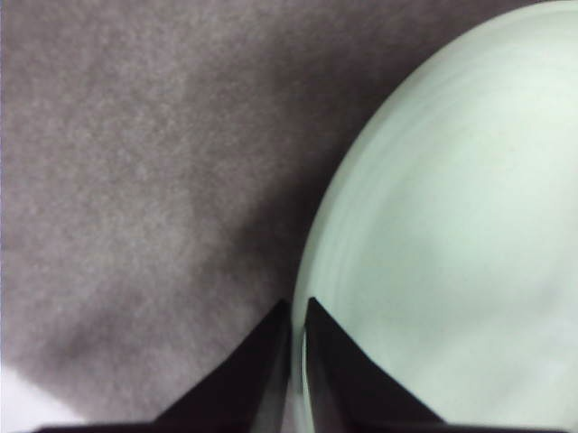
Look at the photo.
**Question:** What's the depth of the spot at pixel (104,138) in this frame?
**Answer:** Roughly 11.5 cm from the viewpoint.

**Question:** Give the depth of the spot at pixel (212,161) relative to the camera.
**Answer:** I'd estimate 12.3 cm.

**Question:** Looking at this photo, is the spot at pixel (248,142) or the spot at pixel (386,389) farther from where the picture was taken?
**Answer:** Probably the spot at pixel (248,142).

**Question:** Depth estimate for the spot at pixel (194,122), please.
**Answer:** Roughly 12.0 cm from the viewpoint.

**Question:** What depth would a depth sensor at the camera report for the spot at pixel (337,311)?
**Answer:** 12.9 cm or so.

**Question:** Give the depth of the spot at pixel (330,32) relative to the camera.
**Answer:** Somewhere near 12.5 cm.

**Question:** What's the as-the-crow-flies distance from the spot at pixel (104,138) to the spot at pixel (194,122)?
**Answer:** My estimate is 2.5 cm.

